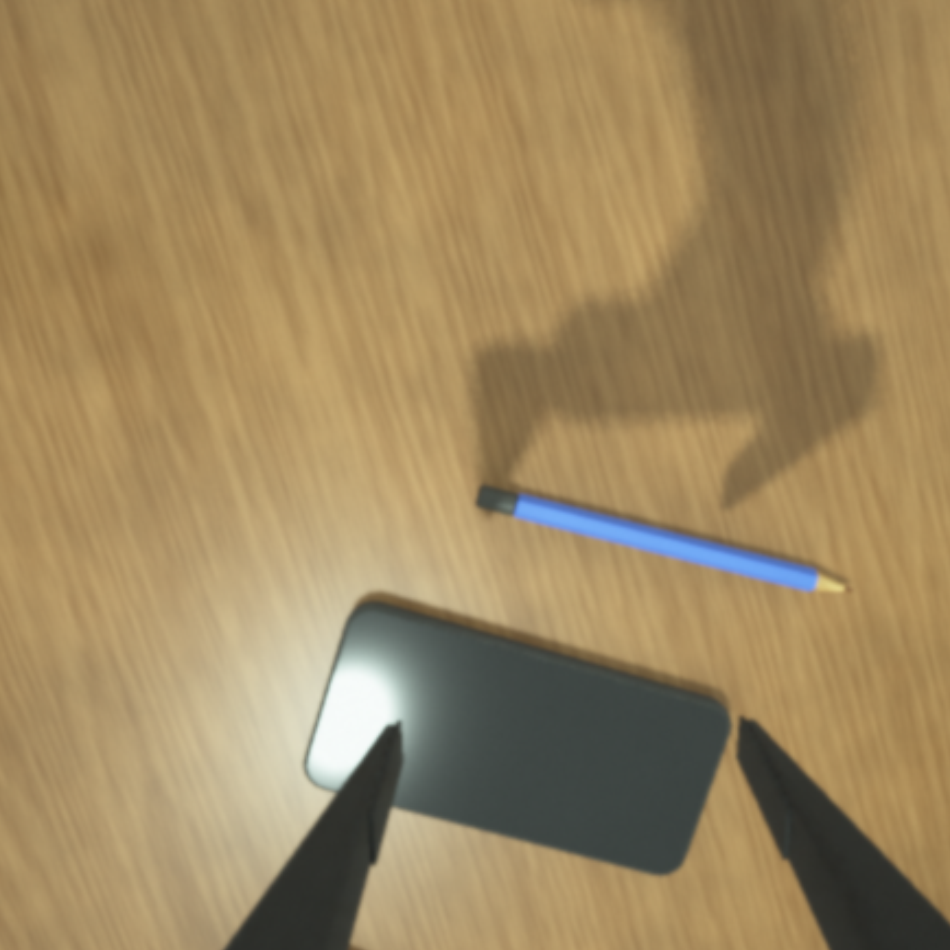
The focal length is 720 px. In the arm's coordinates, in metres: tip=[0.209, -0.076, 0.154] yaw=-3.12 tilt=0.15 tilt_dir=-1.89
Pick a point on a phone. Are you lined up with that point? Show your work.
Phone: pixel (522, 738)
Where the gripper would land: (542, 620)
Gap right in the image: about -0.008 m
Gap up in the image: about -0.040 m
Image right, in the arm's axes = (cos(yaw), sin(yaw)) = (cos(-3.12), sin(-3.12)) = (-1.000, -0.022)
Image up, in the arm's axes = (-sin(yaw), cos(yaw)) = (0.022, -1.000)
Move = gap right * image right + gap up * image up = -0.008 * (-1.000, -0.022) + (-0.040) * (0.022, -1.000) = (0.007, 0.040) m
New position = tip + move = (0.209, -0.076) + (0.007, 0.040) = (0.216, -0.036) m
Distance to move = sqrt(0.007^2 + 0.040^2) = 0.041 m
Lined up (within 0.02 m)? 0.041 >= 0.02, so no
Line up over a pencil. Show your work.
Pencil: pixel (653, 539)
Where the gripper would land: (542, 620)
Gap right in the image: about 0.038 m
Gap up in the image: about 0.031 m
Image right, in the arm's axes = (cos(yaw), sin(yaw)) = (cos(-3.12), sin(-3.12)) = (-1.000, -0.022)
Image up, in the arm's axes = (-sin(yaw), cos(yaw)) = (0.022, -1.000)
Move = gap right * image right + gap up * image up = 0.038 * (-1.000, -0.022) + 0.031 * (0.022, -1.000) = (-0.037, -0.032) m
New position = tip + move = (0.209, -0.076) + (-0.037, -0.032) = (0.172, -0.108) m
Distance to move = sqrt((-0.037)^2 + (-0.032)^2) = 0.049 m
Lined up before the move (within 0.02 m)? 0.049 >= 0.02, so no
